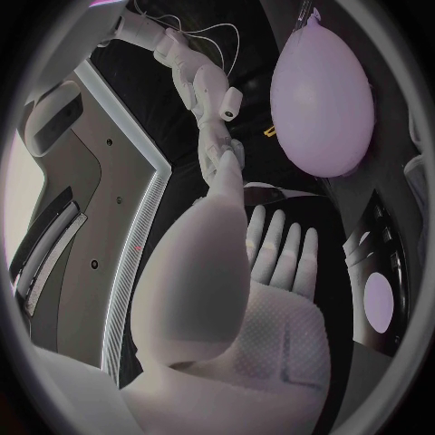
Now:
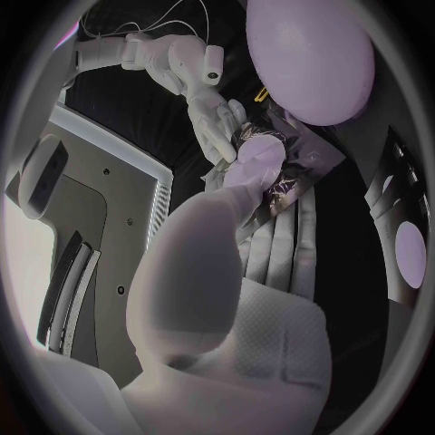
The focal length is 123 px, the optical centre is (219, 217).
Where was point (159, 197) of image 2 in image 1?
[154, 187]
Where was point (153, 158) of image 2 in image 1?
[157, 148]
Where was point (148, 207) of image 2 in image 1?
[140, 192]
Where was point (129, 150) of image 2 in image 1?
[136, 131]
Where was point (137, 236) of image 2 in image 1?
[122, 217]
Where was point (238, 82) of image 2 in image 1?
[254, 110]
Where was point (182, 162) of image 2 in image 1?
[183, 163]
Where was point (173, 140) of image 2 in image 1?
[180, 139]
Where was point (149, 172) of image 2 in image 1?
[149, 160]
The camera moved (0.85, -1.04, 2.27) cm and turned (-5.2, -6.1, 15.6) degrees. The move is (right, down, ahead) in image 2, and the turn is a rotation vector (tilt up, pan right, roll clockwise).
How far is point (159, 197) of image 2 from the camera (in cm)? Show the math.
Same point in image 1: (154, 187)
Lens distortion: too large to triangulate
Estimated depth ≈ 146.4 cm
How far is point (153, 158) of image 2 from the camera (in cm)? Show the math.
Same point in image 1: (157, 148)
Lens distortion: too large to triangulate
Estimated depth ≈ 146.8 cm
